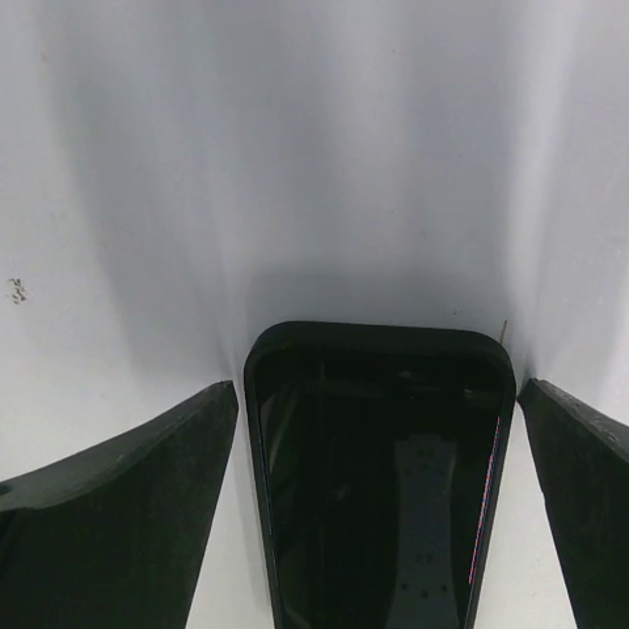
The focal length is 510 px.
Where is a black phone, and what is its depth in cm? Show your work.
Location: (379, 422)
Edges: (256, 475), (499, 475)
Size in pixels = 499 - 256 = 243 px
Actual size: about 7.4 cm
Distance = focal length * actual size / size in pixels = 510 * 7.4 / 243 = 15.5 cm
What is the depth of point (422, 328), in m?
0.138
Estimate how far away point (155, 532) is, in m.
0.097
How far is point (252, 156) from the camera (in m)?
0.121
